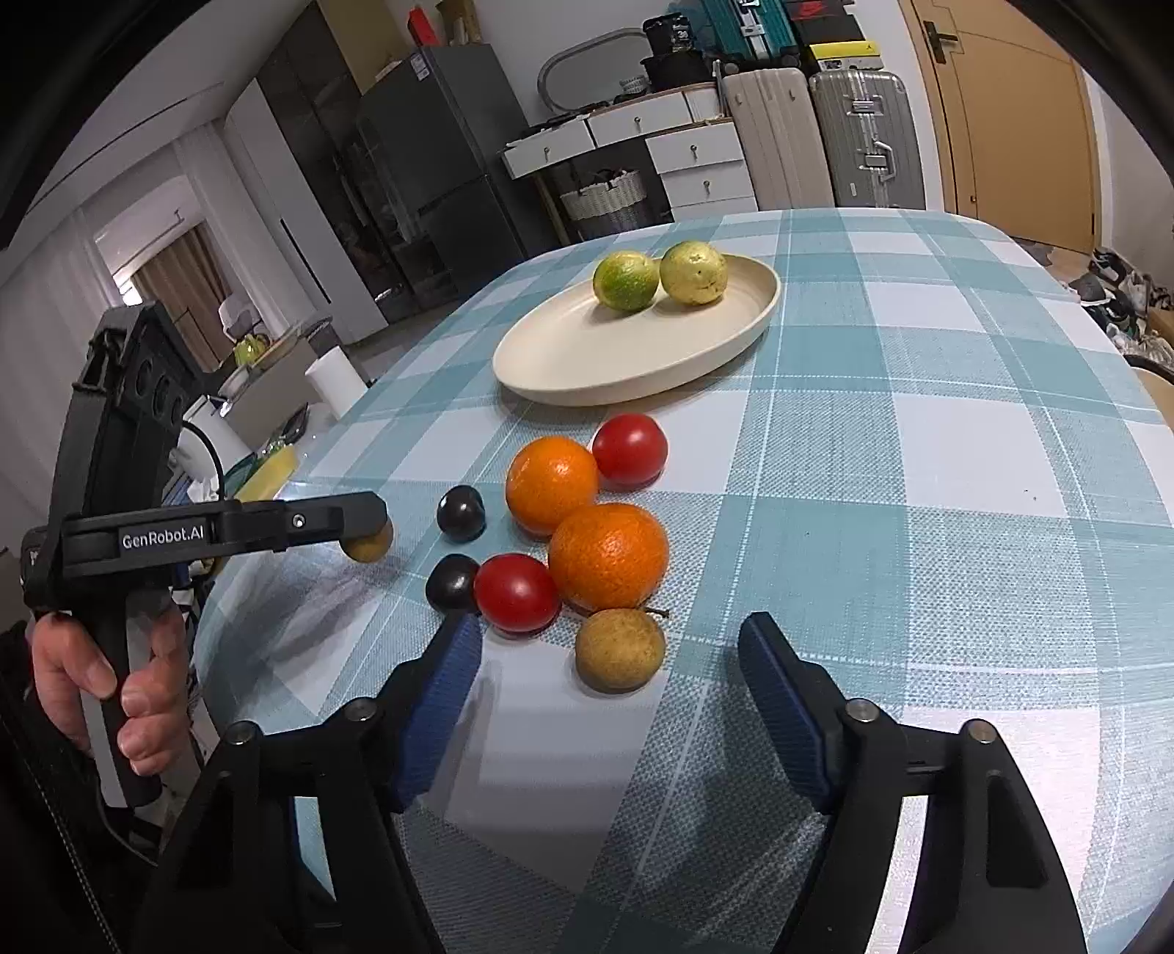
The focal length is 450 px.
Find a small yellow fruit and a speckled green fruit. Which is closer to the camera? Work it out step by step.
Small yellow fruit: at (617, 643), depth ≈ 12.3 cm
Speckled green fruit: at (625, 279), depth ≈ 29.4 cm
Depths: 12.3 < 29.4
Answer: small yellow fruit
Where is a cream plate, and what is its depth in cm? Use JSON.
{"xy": [577, 352], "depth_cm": 30.5}
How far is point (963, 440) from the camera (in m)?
0.149
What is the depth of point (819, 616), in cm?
13.0
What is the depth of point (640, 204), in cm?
154.4
